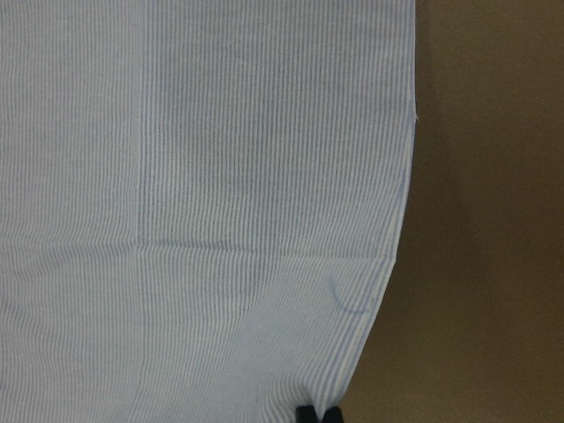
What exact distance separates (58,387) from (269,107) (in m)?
0.217

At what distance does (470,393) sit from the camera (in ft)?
0.714

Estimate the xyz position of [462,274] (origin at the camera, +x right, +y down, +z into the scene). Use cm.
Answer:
(9.5, 3.4, 21.6)

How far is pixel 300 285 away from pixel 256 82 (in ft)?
0.374

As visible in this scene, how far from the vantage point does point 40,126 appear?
0.246 m

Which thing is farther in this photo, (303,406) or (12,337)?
(12,337)

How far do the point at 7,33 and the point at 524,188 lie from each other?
0.309m

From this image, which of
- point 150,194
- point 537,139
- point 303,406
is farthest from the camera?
point 150,194

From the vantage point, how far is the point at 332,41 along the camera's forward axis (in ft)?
0.719

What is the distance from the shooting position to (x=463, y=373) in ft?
0.715

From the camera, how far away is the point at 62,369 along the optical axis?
253 mm

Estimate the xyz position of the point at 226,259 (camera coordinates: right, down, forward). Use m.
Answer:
(-0.032, 0.028, 0.231)

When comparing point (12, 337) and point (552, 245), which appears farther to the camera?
point (12, 337)

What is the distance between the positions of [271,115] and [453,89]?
9.7 cm

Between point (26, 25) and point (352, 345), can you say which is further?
point (26, 25)

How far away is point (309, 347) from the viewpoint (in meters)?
0.179

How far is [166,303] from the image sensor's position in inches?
9.39

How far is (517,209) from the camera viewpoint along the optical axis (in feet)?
0.691

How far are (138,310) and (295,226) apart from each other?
0.107 meters

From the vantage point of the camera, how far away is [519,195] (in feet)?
0.690

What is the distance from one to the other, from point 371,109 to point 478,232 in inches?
3.37

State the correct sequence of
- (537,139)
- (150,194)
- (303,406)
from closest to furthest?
(303,406)
(537,139)
(150,194)

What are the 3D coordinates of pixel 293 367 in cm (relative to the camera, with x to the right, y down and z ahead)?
(0.4, 6.7, 17.4)
